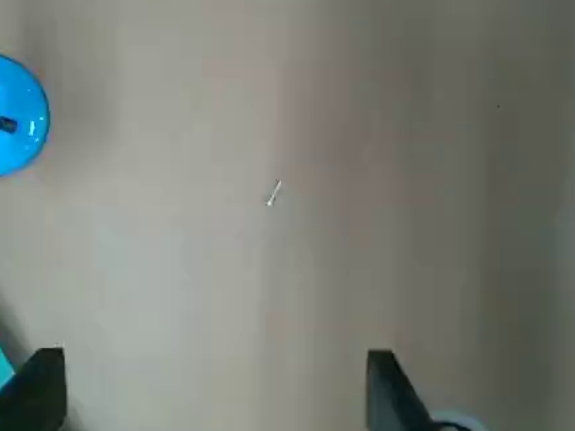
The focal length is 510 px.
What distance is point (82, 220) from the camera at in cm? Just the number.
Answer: 59.4
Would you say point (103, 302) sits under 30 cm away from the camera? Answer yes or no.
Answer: No
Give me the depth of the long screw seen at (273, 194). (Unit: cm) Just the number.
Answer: 60.8
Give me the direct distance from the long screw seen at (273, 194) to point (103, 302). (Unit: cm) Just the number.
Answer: 24.4
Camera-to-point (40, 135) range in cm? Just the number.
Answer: 56.8
